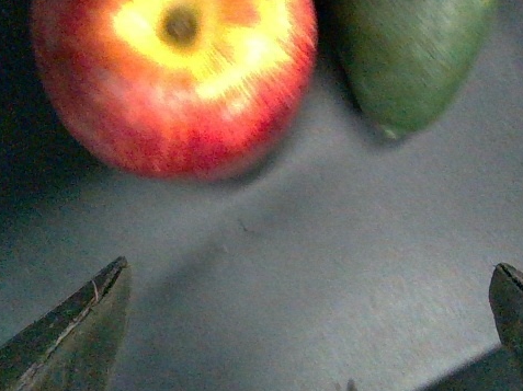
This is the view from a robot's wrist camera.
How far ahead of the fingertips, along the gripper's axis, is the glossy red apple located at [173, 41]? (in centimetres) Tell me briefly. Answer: Roughly 2.7 cm.
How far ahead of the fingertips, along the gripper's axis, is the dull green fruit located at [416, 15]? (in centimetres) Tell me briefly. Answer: Roughly 5.3 cm.
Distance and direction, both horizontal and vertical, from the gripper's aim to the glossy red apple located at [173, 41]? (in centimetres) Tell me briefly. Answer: Slide 3.1 cm left and 4.7 cm up.
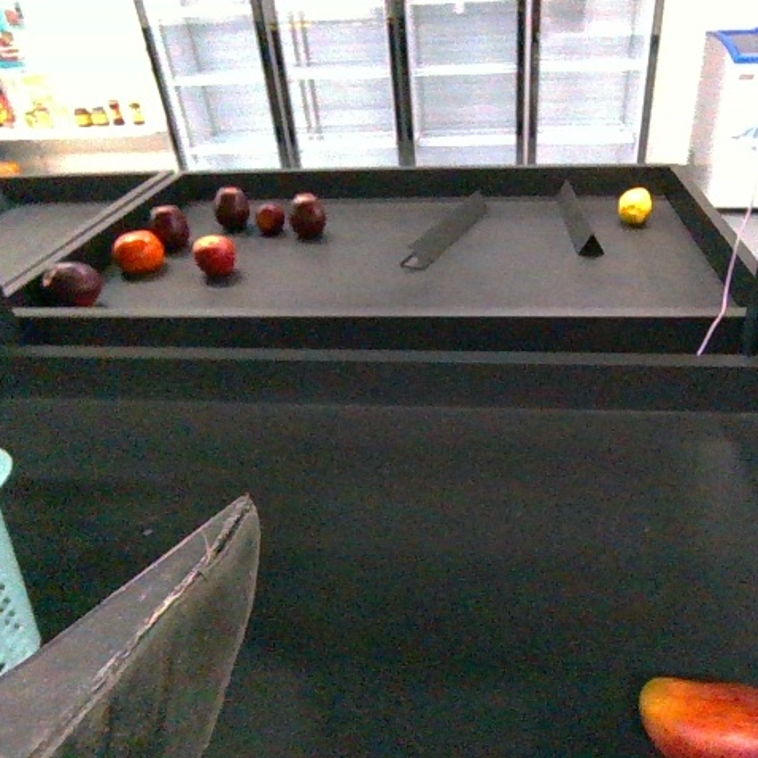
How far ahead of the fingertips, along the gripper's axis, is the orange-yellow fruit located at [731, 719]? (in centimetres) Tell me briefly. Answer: Roughly 18.1 cm.
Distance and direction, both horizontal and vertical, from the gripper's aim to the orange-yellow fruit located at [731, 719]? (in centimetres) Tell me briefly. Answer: Slide 17.3 cm right and 34.3 cm down.
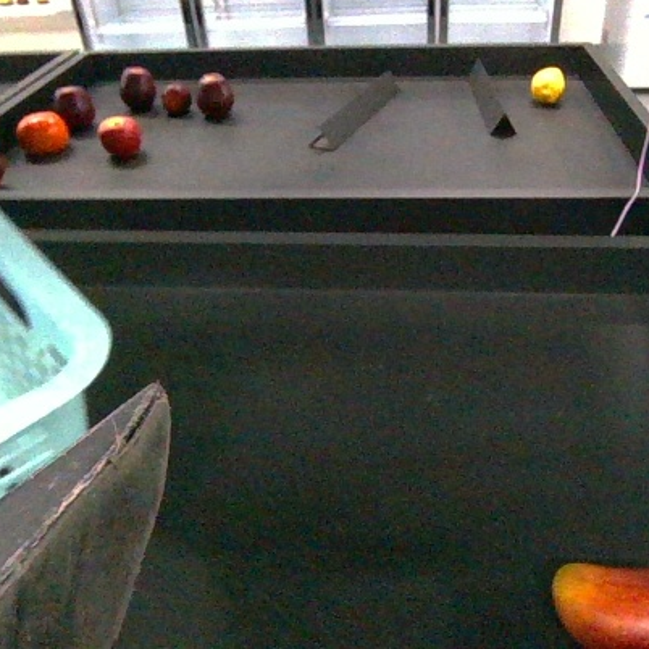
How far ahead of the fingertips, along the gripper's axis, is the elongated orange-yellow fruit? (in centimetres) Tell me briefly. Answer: Roughly 18.2 cm.
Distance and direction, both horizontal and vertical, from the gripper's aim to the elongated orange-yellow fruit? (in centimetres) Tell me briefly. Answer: Slide 16.9 cm right and 34.1 cm down.
